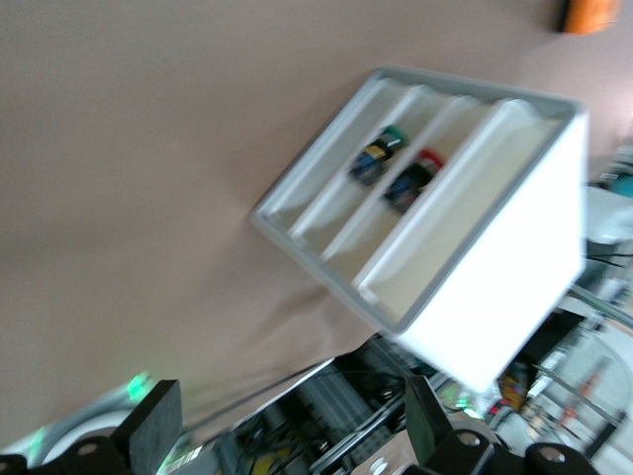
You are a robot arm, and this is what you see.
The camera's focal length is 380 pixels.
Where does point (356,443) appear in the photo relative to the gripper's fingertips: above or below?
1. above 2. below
2. below
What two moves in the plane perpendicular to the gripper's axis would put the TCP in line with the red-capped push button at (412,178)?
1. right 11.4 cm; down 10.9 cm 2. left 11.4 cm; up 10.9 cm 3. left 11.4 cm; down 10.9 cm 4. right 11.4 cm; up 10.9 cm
4. right 11.4 cm; up 10.9 cm
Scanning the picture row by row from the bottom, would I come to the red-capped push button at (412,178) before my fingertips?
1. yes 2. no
2. no
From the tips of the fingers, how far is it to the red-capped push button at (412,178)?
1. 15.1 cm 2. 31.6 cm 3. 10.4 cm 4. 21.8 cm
2. 31.6 cm
